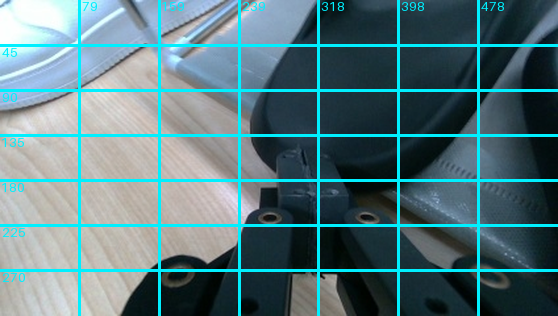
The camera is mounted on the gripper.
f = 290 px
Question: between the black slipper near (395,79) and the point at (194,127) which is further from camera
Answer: the point at (194,127)

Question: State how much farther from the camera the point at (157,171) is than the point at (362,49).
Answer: 3.9 cm

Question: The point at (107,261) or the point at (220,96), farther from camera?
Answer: the point at (220,96)

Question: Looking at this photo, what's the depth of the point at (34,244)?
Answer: 16.5 cm

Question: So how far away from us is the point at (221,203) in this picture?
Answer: 15.1 cm

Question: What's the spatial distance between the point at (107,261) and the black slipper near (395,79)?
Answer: 16.6 cm

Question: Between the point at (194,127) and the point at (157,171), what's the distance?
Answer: 3.6 cm

